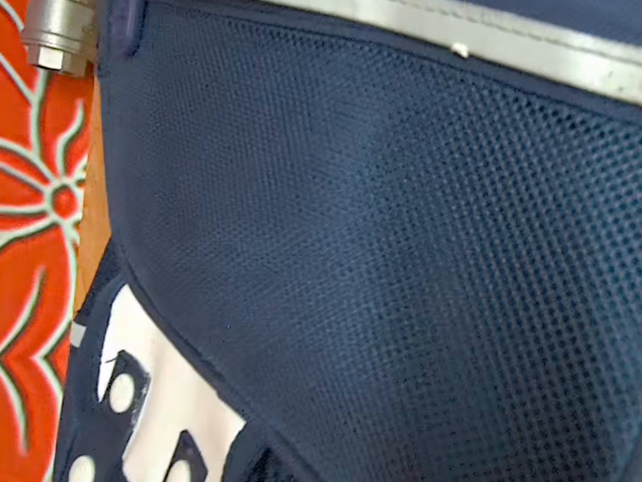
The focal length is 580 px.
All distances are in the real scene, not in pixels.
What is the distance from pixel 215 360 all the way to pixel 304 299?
0.045 metres

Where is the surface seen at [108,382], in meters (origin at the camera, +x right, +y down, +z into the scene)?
(-0.079, 0.053, 0.274)

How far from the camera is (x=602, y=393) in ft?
0.284

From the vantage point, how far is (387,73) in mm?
128

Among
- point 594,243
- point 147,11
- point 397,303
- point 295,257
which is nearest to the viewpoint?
point 594,243

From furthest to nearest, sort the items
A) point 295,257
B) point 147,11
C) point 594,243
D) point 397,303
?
point 147,11 → point 295,257 → point 397,303 → point 594,243

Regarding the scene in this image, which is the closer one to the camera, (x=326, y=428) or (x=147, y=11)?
(x=326, y=428)

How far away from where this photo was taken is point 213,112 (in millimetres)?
183

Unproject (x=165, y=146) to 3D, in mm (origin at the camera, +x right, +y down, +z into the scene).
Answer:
(-44, -27, 206)

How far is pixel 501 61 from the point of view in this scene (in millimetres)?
104

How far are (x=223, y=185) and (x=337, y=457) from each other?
0.259ft

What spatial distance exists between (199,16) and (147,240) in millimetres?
67

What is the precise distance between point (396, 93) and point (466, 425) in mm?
65

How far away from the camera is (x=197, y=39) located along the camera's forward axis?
0.194m

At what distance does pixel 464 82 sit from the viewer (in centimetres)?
11.2

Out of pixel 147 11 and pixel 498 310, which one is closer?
pixel 498 310

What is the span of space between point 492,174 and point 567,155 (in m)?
0.015

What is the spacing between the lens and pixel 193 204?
0.622 ft

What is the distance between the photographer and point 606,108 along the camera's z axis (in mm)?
91

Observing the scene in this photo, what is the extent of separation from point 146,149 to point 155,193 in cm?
1.6

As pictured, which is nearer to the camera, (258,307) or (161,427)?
(258,307)

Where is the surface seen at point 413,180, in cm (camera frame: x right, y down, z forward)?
(1.9, -1.2, 12.1)

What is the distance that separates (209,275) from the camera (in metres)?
0.183
